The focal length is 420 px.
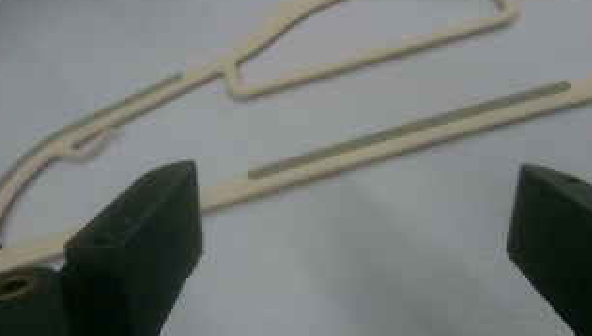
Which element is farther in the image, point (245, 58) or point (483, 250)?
point (245, 58)

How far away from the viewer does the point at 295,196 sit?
0.187 m

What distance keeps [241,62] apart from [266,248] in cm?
10.8

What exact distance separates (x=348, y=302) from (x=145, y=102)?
0.485 ft

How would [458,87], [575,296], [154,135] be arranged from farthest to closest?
[154,135] → [458,87] → [575,296]

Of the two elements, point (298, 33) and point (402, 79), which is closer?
point (402, 79)

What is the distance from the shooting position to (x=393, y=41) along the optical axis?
21.8 centimetres

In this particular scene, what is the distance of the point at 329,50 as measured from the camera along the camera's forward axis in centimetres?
22.3

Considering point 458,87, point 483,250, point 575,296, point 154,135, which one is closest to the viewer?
point 575,296

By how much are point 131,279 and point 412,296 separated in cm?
11.9

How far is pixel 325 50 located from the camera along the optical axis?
22.3 centimetres

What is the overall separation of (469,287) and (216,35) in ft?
0.618

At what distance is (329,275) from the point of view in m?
0.169

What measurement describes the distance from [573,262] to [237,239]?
0.435 ft

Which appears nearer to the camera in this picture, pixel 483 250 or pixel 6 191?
pixel 483 250

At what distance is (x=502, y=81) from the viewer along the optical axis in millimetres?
193

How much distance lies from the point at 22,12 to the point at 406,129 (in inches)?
10.77

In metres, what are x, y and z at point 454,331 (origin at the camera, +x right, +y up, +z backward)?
(0.058, -0.059, -0.151)

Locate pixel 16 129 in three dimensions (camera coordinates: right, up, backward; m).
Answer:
(-0.156, 0.022, -0.240)

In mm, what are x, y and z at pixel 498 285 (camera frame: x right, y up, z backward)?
(76, -44, -154)

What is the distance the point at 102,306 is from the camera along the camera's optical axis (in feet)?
0.220

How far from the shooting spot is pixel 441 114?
192mm

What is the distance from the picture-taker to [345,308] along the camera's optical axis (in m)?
0.162
